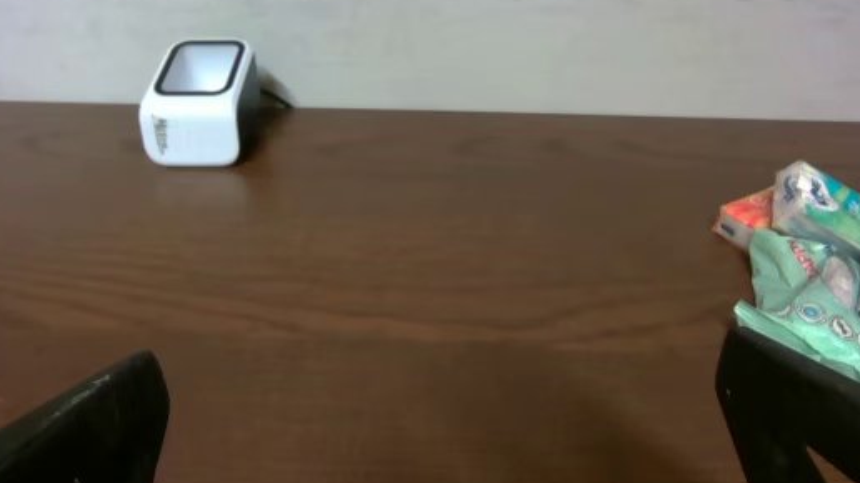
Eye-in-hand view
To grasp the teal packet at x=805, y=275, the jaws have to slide right.
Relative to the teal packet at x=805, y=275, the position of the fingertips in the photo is lower.
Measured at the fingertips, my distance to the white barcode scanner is 0.438 m.
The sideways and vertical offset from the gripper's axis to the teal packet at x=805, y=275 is 0.222 m right and 0.105 m down.
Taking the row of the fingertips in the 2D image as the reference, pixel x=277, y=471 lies below it.
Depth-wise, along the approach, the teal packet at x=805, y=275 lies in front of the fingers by 0.198 m.
